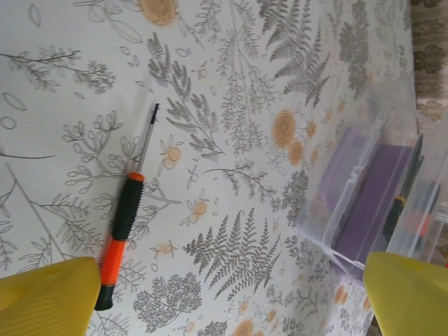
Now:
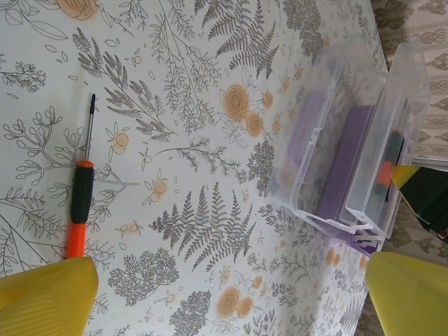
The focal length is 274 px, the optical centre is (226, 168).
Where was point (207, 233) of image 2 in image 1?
[235, 260]
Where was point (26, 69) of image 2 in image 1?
[97, 69]
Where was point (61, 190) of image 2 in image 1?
[107, 201]
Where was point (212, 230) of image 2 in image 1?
[240, 258]
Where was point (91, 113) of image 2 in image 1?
[151, 123]
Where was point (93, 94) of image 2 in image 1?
[156, 104]
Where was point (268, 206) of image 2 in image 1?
[294, 237]
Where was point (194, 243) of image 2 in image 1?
[221, 270]
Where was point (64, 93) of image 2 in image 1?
[129, 98]
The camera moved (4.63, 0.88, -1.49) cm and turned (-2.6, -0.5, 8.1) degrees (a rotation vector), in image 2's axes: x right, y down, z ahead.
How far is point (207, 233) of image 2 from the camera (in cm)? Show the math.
Match in image 1: (235, 260)
Lens distortion: small
With the camera's turn undone = (235, 260) rotated by (2.6, 0.5, -8.1) degrees = (249, 244)
Disparity in x = 249 − 207 = 42 px
Pixels from centre = 249 − 226 = 23 px
Depth = (focal length × move right − pixels from centre × move ahead) / disparity = (274 × 4.63 − 23 × (-1.49)) / 42 = (1268.62 − (-34.27)) / 42 = 1302.89 / 42 = 31.0 cm
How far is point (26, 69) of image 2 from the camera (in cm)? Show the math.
Match in image 1: (97, 69)
Lens distortion: small
With the camera's turn undone = (97, 69) rotated by (2.6, 0.5, -8.1) degrees = (84, 75)
Disparity in x = 84 − 26 = 58 px
Pixels from centre = 84 − 226 = -142 px
Depth = (focal length × move right − pixels from centre × move ahead) / disparity = (274 × 4.63 − (-142) × (-1.49)) / 58 = (1268.62 − 211.58) / 58 = 1057.04 / 58 = 18.2 cm
